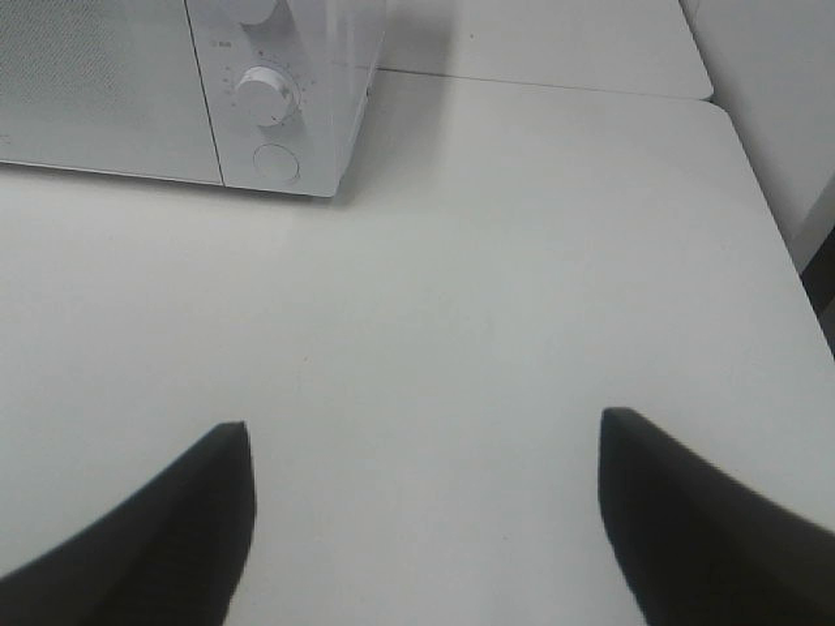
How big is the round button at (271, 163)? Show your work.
Real size ≈ 3.5 cm
Edges: (255, 163), (298, 163)
Apparent size = 298 − 255 = 43 px
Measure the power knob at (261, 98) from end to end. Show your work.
Real size ≈ 3.8 cm
Edges: (247, 112), (286, 76)
Apparent size = √((286 − 247)² + (112 − 76)²) = 53 px
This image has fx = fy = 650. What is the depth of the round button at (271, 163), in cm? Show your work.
Distance from the camera = focal length × real size / apparent size = 650 × 3.5 / 43 = 52.9 cm
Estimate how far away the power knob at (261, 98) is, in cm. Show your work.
Distance from the camera = focal length × real size / apparent size = 650 × 3.8 / 53 = 46.6 cm
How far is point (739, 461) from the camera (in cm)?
40.7
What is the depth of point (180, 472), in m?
0.096
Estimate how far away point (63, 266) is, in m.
0.490
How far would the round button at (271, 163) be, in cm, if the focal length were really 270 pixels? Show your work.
Distance from the camera = focal length × real size / apparent size = 270 × 3.5 / 43 = 22.0 cm
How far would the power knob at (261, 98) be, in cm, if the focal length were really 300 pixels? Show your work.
Distance from the camera = focal length × real size / apparent size = 300 × 3.8 / 53 = 21.5 cm
